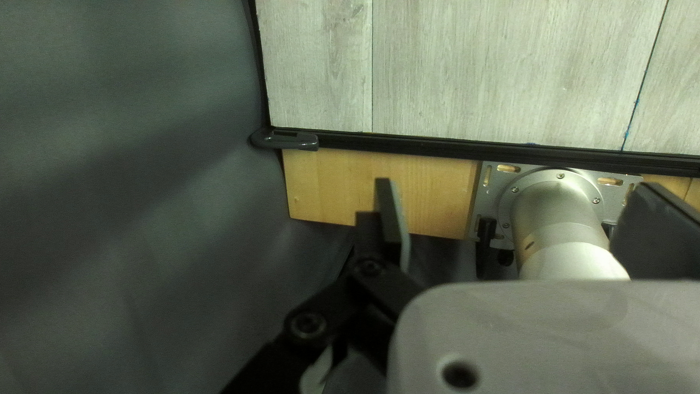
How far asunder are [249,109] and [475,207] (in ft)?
1.100

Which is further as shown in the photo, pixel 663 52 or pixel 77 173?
pixel 663 52

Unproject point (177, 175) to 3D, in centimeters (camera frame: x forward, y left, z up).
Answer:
(42.1, 18.2, 2.2)

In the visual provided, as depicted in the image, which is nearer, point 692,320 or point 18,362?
point 692,320

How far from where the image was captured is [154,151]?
0.392 meters

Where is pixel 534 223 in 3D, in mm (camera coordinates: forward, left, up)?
(417, -199, -30)

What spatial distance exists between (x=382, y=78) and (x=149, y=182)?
0.298 m

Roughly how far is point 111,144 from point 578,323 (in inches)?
15.01

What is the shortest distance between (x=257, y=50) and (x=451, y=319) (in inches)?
20.80

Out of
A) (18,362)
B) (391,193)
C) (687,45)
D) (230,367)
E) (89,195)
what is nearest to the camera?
(391,193)

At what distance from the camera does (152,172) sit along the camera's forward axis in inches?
15.36

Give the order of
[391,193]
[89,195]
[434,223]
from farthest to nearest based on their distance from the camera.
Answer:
[434,223] > [89,195] > [391,193]

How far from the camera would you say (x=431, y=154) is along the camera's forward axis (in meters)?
0.517

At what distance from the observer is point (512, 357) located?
0.067 meters

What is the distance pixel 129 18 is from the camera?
360 millimetres

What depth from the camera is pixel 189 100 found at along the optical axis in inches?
17.02

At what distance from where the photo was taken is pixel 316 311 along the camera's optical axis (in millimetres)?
99

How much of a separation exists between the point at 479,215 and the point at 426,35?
0.805 feet

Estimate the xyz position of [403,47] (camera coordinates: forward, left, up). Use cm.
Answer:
(47.9, -6.8, 18.0)

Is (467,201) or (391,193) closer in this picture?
(391,193)

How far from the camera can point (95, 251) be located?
338 millimetres

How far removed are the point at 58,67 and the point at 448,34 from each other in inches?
15.20

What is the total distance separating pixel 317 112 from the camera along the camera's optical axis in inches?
21.53
